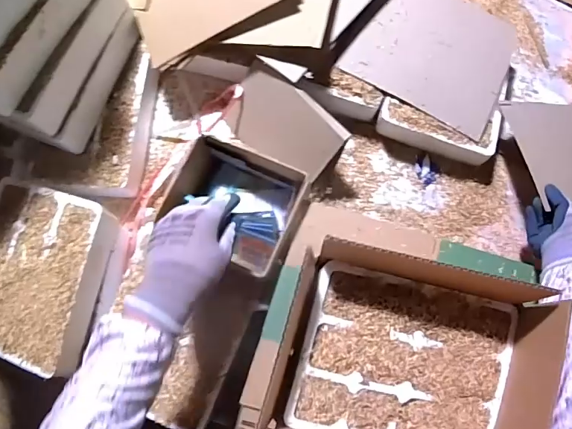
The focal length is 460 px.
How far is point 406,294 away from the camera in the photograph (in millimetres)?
479

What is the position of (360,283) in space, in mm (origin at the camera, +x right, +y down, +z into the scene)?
(79, 73, 480)

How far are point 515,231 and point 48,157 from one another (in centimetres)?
76.5

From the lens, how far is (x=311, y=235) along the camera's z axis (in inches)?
23.05

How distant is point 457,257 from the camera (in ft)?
1.919

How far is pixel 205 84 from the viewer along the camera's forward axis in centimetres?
74.4

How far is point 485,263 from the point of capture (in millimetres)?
580

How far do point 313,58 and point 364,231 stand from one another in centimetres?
24.7

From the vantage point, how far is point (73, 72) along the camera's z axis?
561 millimetres

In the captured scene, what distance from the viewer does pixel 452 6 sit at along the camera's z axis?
0.649m

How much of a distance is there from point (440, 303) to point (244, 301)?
0.830 feet

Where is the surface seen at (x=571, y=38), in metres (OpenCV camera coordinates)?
(0.590, -0.353, 0.754)

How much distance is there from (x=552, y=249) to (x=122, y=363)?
503 millimetres

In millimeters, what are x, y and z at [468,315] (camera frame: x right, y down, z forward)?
(206, 115, 480)

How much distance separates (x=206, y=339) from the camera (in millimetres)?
581

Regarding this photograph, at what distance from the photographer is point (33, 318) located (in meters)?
0.519

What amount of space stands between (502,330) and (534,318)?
0.152 feet
